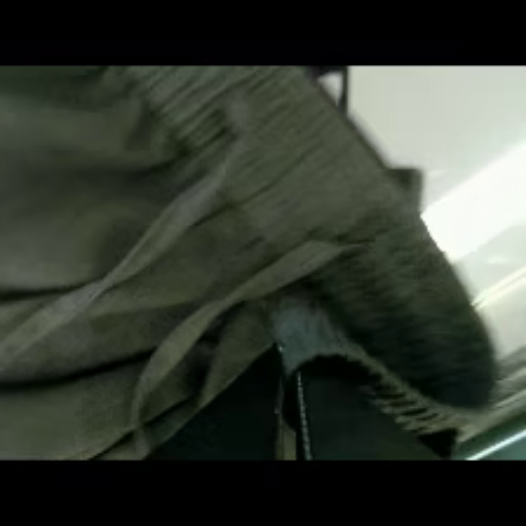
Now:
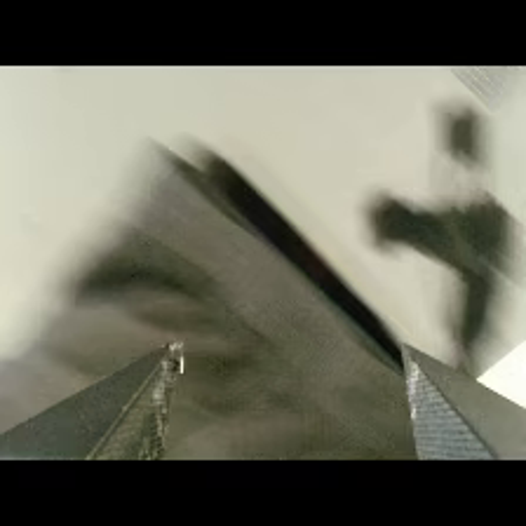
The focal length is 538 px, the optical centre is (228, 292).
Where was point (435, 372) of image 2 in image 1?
on the gripper
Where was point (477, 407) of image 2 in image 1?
on the gripper
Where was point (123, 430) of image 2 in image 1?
on the gripper
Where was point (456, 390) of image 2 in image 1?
on the gripper
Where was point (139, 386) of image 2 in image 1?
on the gripper
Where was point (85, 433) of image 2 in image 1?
on the gripper
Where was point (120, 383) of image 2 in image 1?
on the gripper
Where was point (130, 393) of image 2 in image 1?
on the gripper
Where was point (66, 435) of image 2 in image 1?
on the gripper
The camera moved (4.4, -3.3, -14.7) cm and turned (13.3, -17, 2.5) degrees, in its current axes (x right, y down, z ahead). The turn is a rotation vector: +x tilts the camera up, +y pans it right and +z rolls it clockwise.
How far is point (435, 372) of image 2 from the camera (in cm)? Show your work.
In image 1: it moves with the camera, so can't triangulate
Depth by eye ≈ 14.2 cm
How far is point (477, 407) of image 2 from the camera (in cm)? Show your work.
In image 1: it moves with the camera, so can't triangulate
Depth by eye ≈ 12.0 cm
